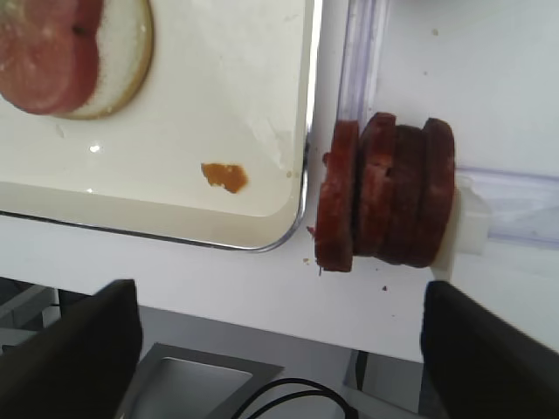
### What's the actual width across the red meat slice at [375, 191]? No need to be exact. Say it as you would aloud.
twelve millimetres

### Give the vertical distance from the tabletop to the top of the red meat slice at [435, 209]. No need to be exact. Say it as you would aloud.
fifty-eight millimetres

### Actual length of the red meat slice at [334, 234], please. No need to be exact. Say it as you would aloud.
fifty-seven millimetres

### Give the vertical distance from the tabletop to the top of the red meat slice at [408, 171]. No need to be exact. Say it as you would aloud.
fifty-eight millimetres

